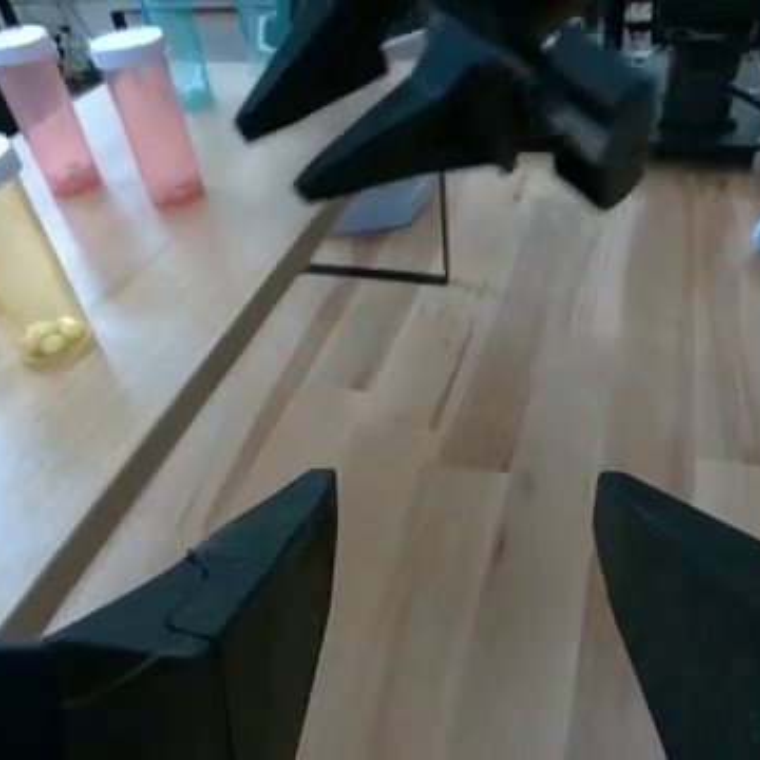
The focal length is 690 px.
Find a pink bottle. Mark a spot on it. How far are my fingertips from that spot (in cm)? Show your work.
Where the fingertips would meet: at (479, 505), depth ≈ 11.0 cm
Pink bottle: at (20, 53), depth ≈ 25.6 cm
Forward = object depth − fingertip depth = 25.6 − 11.0 = 14.6 cm
Right of the fingertips ≈ -16.0 cm
Down from the fingertips ≈ -14.5 cm
Straight-line distance = √(forward² + right² + down²) = √(14.6² + (-16.0)² + (-14.5)²) = 26.1 cm
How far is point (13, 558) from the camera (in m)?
0.15
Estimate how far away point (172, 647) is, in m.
0.06
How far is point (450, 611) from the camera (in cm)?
29.0
